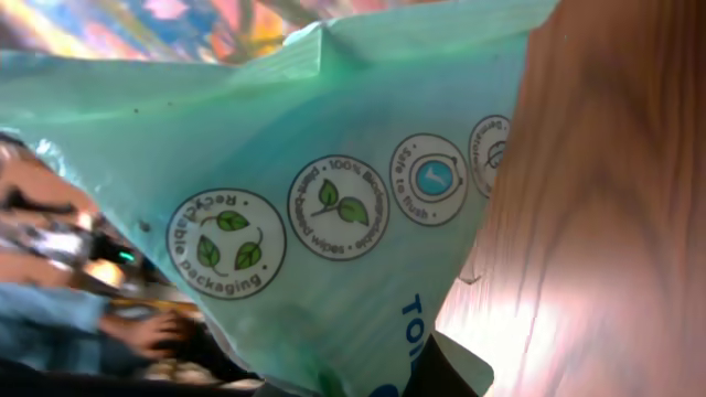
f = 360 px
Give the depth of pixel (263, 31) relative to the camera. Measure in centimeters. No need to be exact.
113 cm

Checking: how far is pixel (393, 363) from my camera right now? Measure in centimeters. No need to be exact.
6 cm

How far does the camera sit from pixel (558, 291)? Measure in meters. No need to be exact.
0.25 m

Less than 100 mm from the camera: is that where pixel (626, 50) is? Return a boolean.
false

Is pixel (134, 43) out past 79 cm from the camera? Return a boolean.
true

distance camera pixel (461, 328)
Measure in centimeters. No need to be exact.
29 cm

